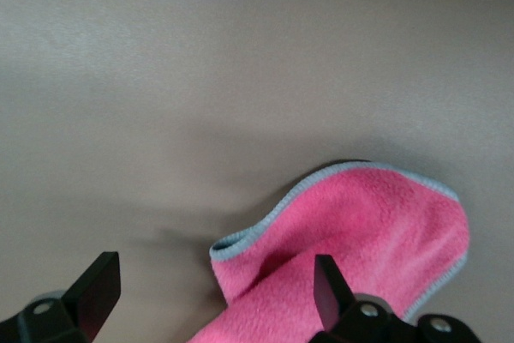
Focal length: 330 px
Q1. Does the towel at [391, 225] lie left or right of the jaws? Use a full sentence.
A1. Relative to the end effector, the towel falls on the right.

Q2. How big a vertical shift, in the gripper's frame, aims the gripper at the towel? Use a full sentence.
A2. From the hand camera's perspective, the towel is offset from the gripper centerline by 0.012 m up.

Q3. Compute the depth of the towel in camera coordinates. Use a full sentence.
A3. The estimated depth of the towel from the camera is 0.180 m.

